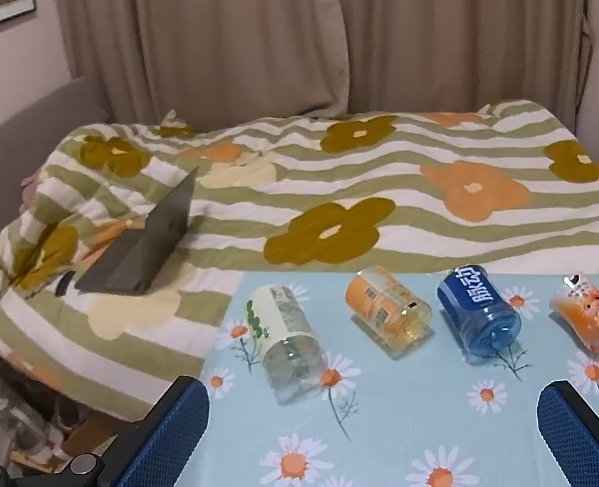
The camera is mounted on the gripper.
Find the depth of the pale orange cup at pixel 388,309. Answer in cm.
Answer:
Approx. 38 cm.
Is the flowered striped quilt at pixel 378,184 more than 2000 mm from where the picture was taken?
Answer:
No.
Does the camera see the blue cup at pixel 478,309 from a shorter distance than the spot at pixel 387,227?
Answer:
Yes.
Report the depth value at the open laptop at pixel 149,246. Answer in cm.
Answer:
Approx. 81 cm.
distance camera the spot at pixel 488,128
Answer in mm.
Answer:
Approx. 1232 mm.
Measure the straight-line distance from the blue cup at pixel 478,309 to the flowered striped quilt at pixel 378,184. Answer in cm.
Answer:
Approx. 66 cm.
